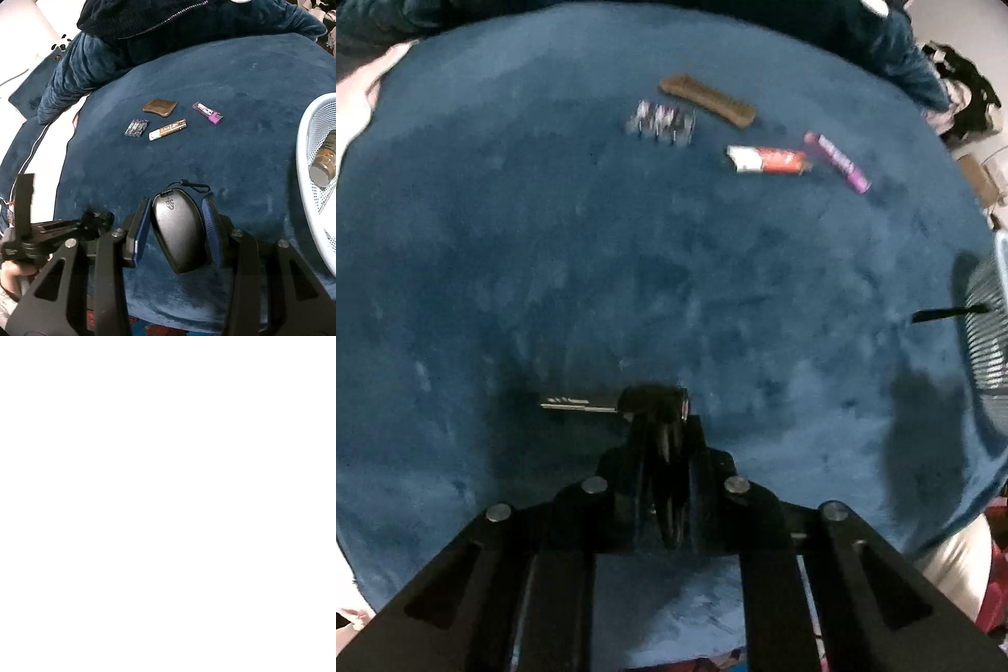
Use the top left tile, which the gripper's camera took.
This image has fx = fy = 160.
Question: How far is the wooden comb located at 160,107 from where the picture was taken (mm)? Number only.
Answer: 366

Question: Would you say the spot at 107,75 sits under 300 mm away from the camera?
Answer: no

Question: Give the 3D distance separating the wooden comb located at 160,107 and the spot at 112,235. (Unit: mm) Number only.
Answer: 342

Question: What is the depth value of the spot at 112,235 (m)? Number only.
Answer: 0.076

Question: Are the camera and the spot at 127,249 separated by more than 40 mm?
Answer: yes

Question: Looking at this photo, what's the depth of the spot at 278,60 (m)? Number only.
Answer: 0.293

